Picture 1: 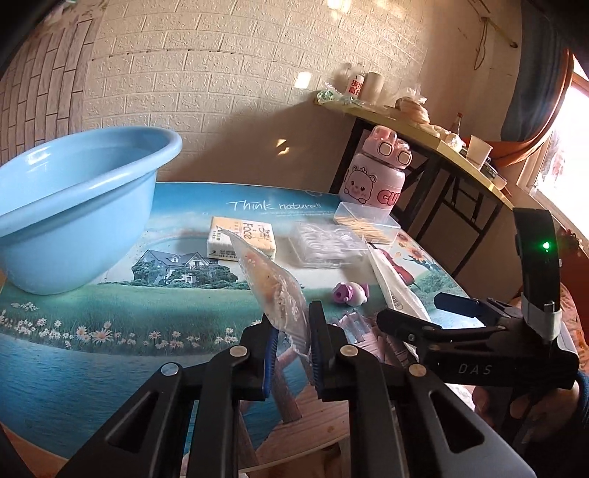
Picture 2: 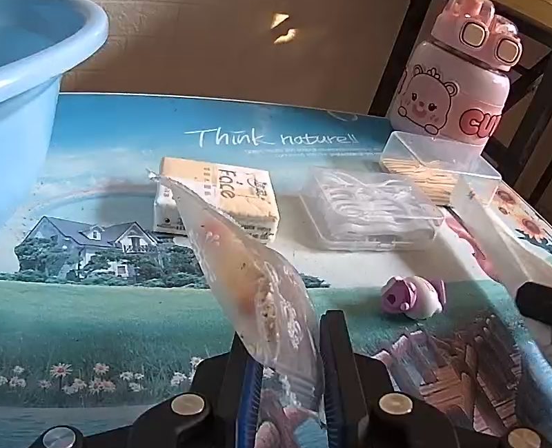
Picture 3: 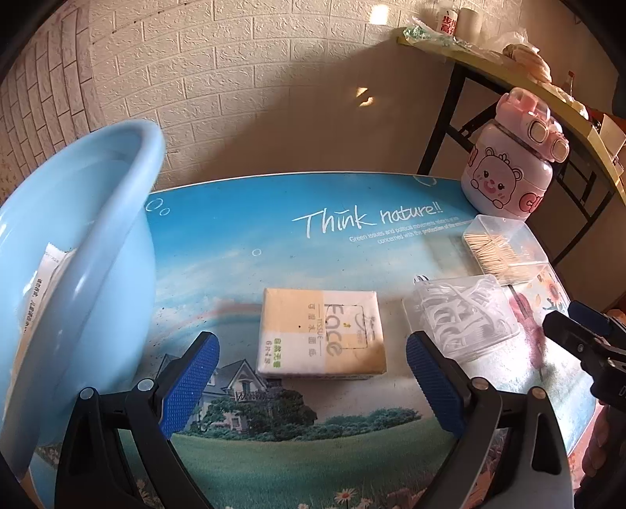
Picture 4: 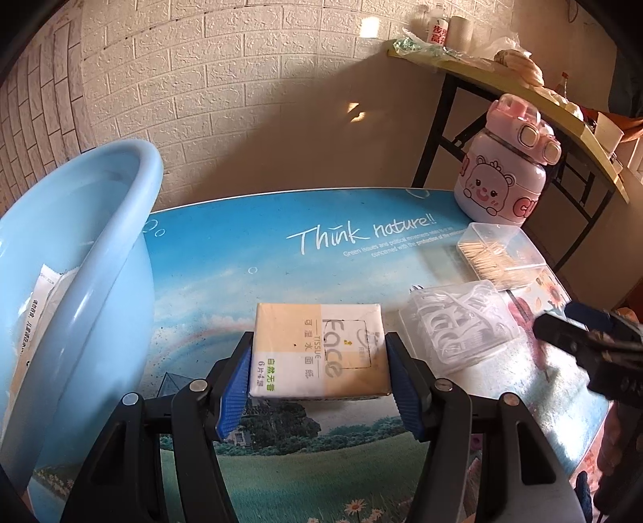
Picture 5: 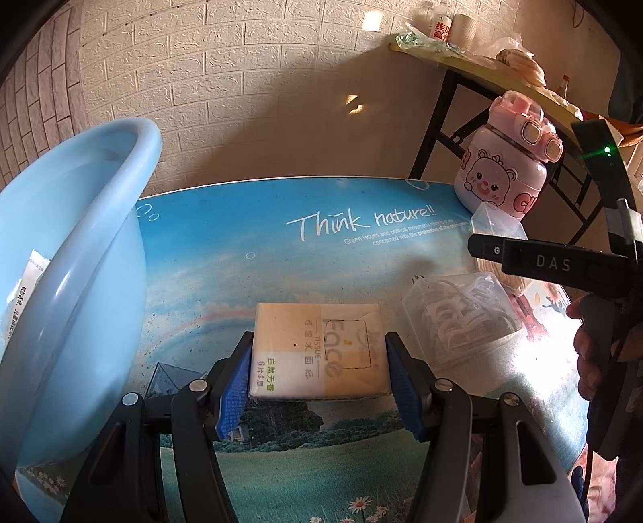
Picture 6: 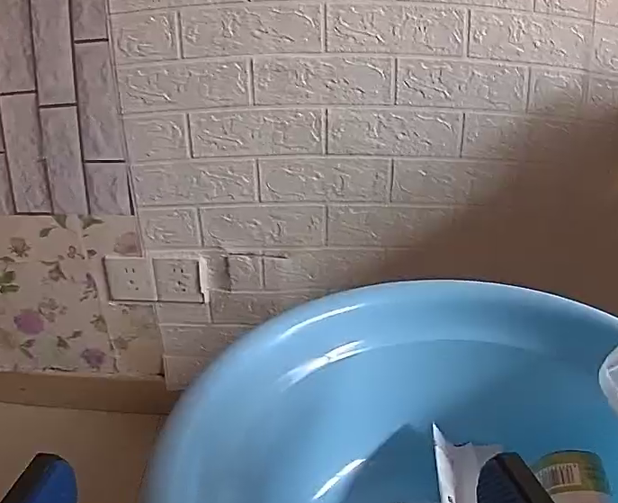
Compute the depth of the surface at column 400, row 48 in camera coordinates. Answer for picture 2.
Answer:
823 mm
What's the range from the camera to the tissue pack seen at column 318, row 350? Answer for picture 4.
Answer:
104 mm
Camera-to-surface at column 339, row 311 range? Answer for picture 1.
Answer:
189 mm
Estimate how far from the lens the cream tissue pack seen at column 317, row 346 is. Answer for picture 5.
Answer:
104 mm
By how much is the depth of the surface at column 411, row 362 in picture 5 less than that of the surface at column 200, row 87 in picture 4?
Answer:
369 mm
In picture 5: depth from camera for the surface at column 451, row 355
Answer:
118 mm
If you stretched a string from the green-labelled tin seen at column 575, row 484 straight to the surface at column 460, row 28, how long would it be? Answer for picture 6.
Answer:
646 mm
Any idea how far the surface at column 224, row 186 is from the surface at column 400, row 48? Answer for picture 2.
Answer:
758 mm
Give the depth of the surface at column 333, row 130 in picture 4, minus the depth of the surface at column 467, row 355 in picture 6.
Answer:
380 mm
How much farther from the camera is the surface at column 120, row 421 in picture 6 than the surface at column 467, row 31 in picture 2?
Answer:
763 mm
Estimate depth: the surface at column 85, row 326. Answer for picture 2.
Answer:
156 mm
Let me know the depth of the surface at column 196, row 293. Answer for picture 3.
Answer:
145 mm
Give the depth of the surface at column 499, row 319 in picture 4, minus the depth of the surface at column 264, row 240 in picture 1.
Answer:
-70 mm
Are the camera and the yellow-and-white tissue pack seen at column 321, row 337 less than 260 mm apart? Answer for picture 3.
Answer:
yep
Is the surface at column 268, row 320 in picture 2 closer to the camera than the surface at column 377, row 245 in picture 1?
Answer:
yep
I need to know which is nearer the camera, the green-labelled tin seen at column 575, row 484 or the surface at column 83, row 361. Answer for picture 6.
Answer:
the green-labelled tin seen at column 575, row 484
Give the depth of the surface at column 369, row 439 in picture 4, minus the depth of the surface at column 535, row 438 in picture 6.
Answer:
-165 mm
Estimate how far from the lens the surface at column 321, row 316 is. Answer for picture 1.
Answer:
102 mm
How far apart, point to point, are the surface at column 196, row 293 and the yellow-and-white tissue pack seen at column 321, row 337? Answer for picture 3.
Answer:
88 mm
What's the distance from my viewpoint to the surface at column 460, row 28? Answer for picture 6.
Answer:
706 mm
